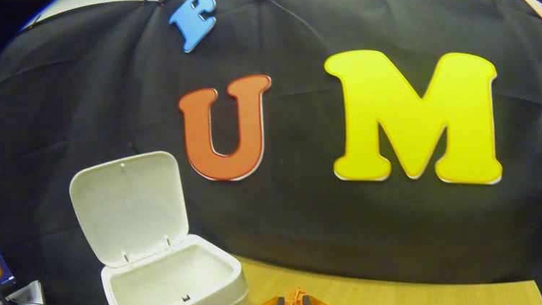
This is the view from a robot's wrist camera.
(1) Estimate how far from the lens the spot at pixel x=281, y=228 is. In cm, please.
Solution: 56.4 cm
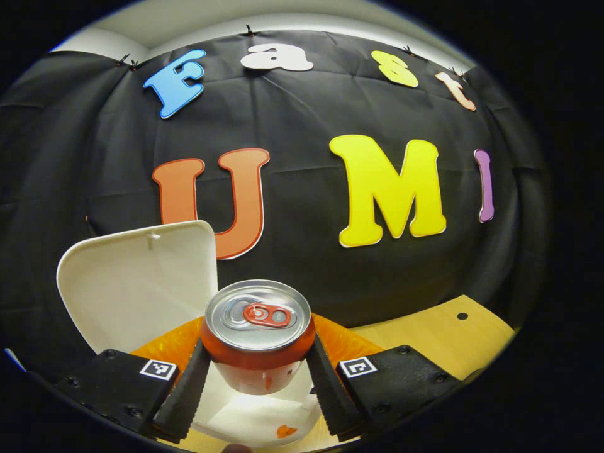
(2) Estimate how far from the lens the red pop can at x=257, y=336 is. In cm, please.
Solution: 8.3 cm
